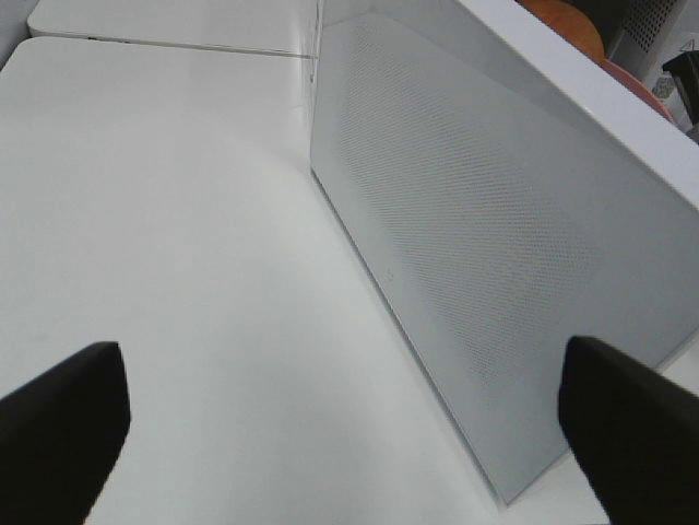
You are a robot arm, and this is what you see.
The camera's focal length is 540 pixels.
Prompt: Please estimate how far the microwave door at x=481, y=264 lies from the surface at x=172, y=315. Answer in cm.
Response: The distance is about 24.8 cm.

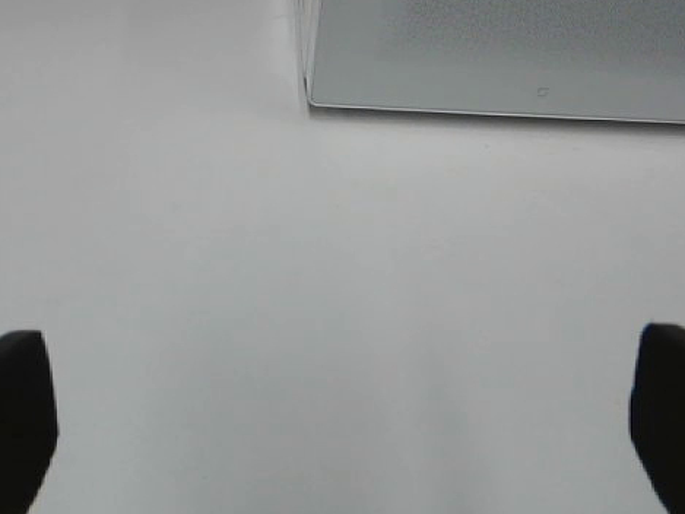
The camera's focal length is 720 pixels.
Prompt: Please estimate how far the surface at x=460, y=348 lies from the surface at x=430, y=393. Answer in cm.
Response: The distance is about 3.6 cm.

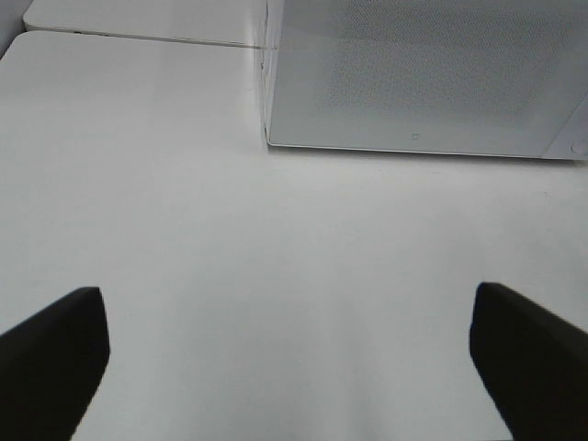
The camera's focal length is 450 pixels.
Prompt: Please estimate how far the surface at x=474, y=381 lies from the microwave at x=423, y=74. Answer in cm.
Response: The distance is about 30.0 cm.

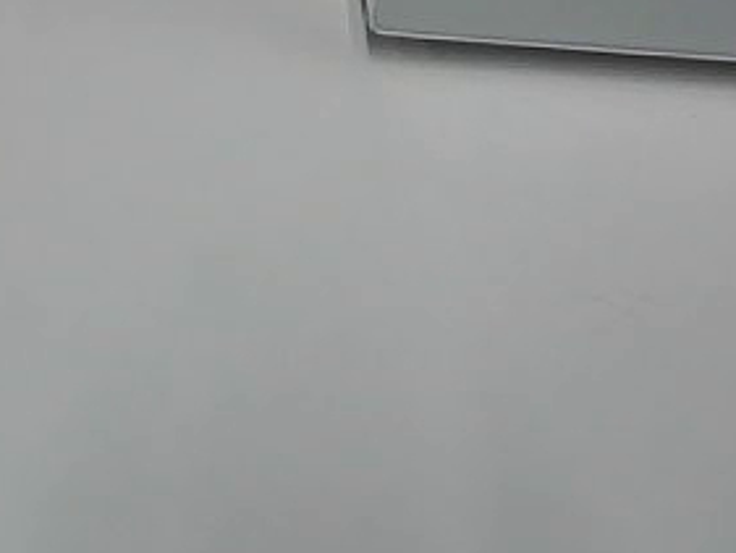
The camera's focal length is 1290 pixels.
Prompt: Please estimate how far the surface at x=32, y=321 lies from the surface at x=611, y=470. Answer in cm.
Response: The distance is about 20.0 cm.

